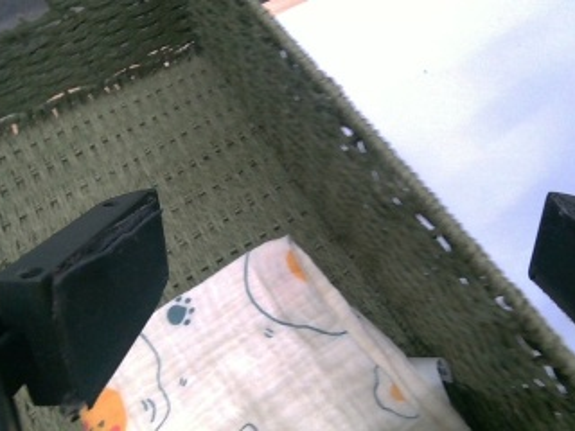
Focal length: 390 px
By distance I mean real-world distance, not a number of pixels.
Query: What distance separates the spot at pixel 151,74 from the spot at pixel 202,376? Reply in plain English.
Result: The real-world distance between the spot at pixel 151,74 and the spot at pixel 202,376 is approximately 24.2 cm.
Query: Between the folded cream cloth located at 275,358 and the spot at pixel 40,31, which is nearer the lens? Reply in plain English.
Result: From the camera's viewpoint, the closer of the spot at pixel 40,31 and the folded cream cloth located at 275,358 is the folded cream cloth located at 275,358.
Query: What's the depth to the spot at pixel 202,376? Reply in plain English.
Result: From the viewpoint of this photo, the spot at pixel 202,376 is 20.4 cm away.
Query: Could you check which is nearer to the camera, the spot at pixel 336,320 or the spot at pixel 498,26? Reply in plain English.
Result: Looking at the spot at pixel 336,320 and the spot at pixel 498,26, what sits nearer the lens is the spot at pixel 336,320.
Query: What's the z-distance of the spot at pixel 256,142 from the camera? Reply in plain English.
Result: The z-distance from the camera to the spot at pixel 256,142 is 29.2 cm.
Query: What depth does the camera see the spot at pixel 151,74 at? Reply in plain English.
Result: The estimated depth of the spot at pixel 151,74 from the camera is 32.7 cm.
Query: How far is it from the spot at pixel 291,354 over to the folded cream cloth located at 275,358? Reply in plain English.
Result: The vector from the spot at pixel 291,354 to the folded cream cloth located at 275,358 has a length of 0.9 cm.
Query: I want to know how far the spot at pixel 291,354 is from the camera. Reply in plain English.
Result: The depth of the spot at pixel 291,354 is 20.5 cm.
